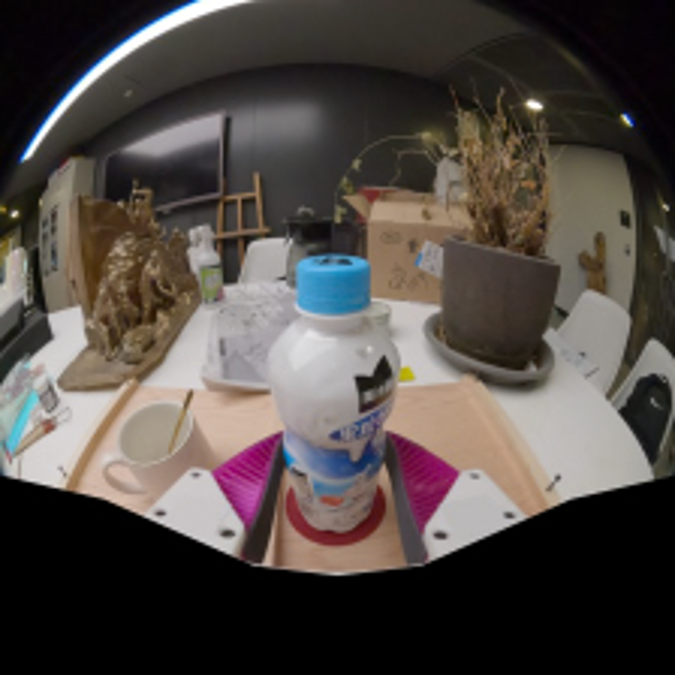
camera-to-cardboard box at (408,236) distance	0.63 meters
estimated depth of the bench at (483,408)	0.30 meters
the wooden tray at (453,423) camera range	0.29 meters
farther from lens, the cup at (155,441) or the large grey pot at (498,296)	The large grey pot
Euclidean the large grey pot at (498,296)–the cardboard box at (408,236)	0.37 meters
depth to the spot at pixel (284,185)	2.01 meters
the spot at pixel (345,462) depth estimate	0.11 meters
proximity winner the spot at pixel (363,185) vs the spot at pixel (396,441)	The spot at pixel (396,441)
